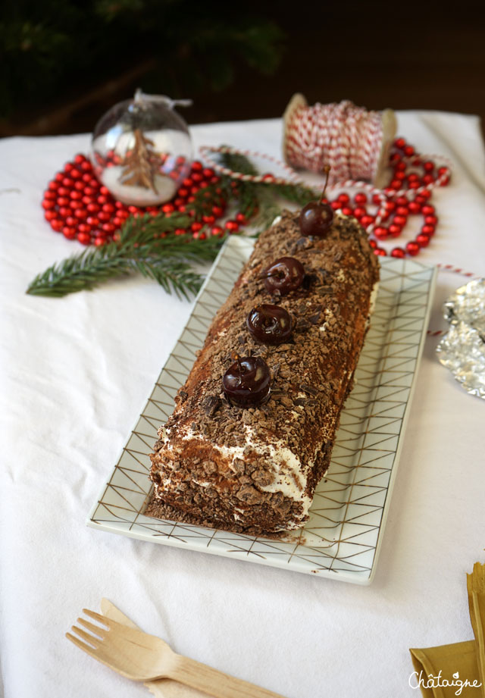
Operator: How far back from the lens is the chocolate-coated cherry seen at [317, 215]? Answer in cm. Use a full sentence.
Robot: Along the camera's viewing axis, the chocolate-coated cherry seen at [317, 215] is 74.5 centimetres out.
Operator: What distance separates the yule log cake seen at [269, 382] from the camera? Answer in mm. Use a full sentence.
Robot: In this image, the depth of the yule log cake seen at [269, 382] is roughly 641 millimetres.
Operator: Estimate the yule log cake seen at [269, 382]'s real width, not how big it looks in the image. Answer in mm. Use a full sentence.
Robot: The yule log cake seen at [269, 382] measures 92 millimetres across.
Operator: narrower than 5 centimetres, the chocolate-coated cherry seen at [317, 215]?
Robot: yes
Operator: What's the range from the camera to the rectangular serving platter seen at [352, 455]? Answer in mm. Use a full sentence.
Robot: Measured from the camera, the rectangular serving platter seen at [352, 455] is 691 millimetres away.
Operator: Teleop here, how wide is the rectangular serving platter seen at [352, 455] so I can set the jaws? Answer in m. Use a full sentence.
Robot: The rectangular serving platter seen at [352, 455] has a width of 0.190 metres.
